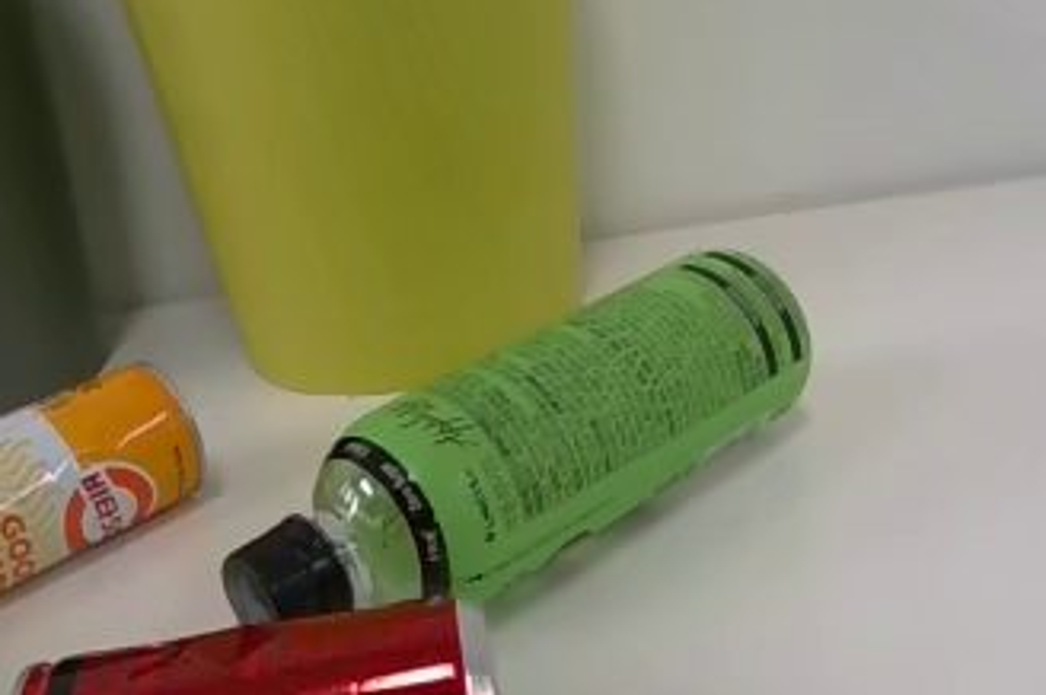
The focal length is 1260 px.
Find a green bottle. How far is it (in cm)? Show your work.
Location: (479, 479)
Edge pixels: (469, 365), (561, 548)
Span in the image = sqrt((561 - 469)**2 + (548 - 365)**2) = 205 px
True span ~ 5.8 cm
Distance from the camera = focal length * true span / span in the image = 1260 * 5.8 / 205 = 35.6 cm
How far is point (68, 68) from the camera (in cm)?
63.1
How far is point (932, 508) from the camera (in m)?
0.375
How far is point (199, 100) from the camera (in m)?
0.481
